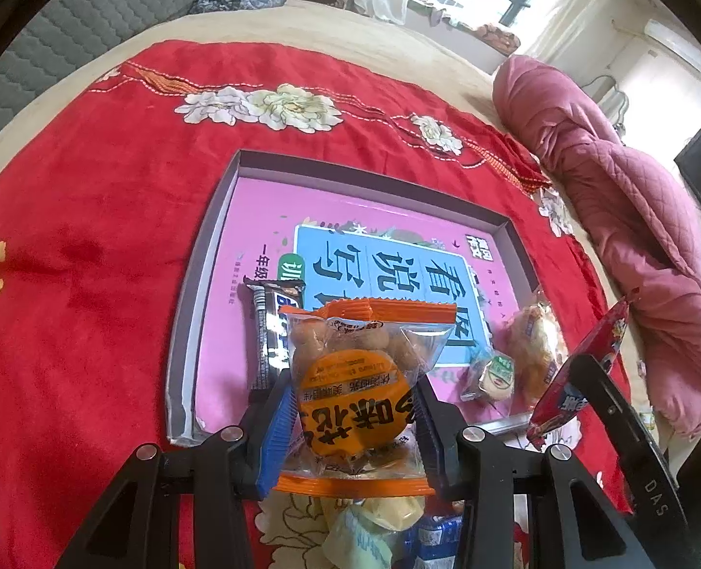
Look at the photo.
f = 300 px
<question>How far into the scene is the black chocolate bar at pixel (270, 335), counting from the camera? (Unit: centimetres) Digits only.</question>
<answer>16.3</answer>
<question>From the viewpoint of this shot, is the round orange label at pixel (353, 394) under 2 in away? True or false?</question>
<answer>false</answer>
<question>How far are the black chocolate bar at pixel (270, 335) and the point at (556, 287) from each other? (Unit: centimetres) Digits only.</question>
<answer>36.2</answer>
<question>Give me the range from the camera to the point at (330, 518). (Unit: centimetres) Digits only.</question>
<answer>12.1</answer>
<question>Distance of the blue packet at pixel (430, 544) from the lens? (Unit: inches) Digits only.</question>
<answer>4.7</answer>
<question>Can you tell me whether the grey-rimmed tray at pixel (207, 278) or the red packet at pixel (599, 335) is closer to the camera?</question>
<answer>red packet</answer>
